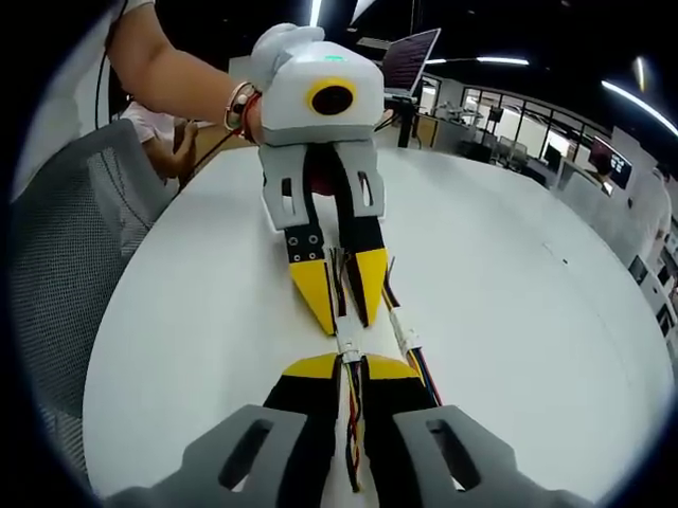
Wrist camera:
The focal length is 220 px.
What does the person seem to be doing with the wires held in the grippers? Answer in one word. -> Connecting
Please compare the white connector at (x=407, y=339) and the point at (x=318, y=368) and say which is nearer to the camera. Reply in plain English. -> In this photo, of the white connector at (x=407, y=339) and the point at (x=318, y=368), the one closer to the camera is the point at (x=318, y=368).
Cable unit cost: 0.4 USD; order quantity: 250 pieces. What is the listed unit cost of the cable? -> The cable's unit cost is 0.4 USD.
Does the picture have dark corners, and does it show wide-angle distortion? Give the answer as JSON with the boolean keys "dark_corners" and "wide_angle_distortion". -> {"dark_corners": true, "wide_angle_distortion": true}
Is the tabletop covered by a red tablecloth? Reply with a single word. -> No
